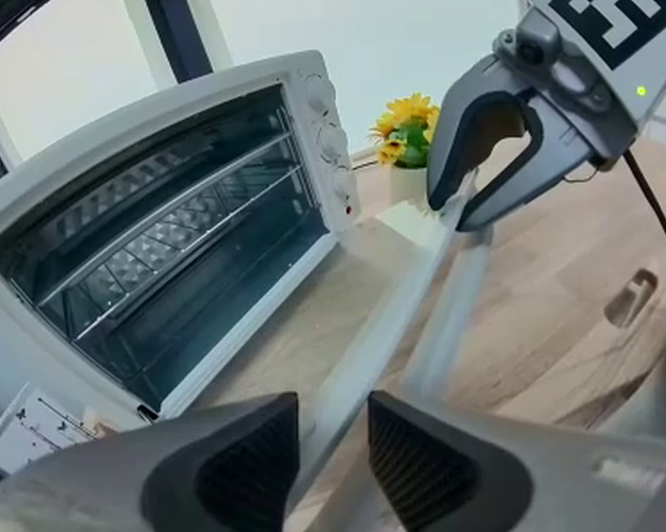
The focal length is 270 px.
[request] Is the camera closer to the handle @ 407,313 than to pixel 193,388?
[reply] Yes.
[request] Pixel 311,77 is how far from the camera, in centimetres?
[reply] 28.0 cm.
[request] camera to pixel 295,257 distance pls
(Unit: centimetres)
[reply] 38.0 cm.
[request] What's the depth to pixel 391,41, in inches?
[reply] 33.1 in.
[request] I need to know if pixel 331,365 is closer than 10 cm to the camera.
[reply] No.
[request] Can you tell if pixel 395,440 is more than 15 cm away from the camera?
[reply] No.
